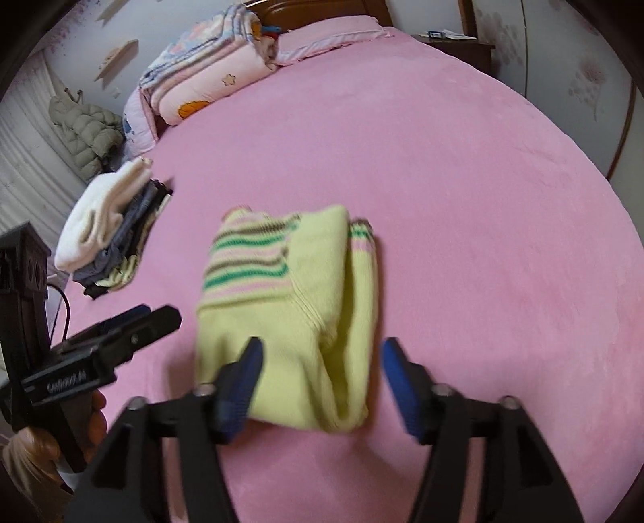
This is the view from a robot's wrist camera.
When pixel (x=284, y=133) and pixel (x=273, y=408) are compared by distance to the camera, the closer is pixel (x=273, y=408).
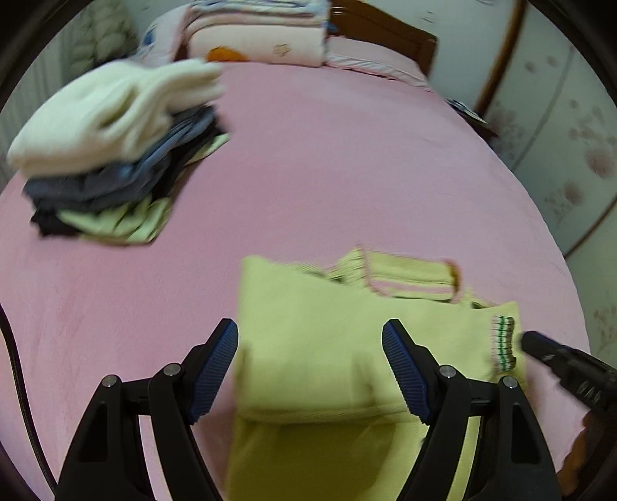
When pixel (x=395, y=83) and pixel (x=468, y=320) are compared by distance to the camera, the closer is pixel (x=468, y=320).
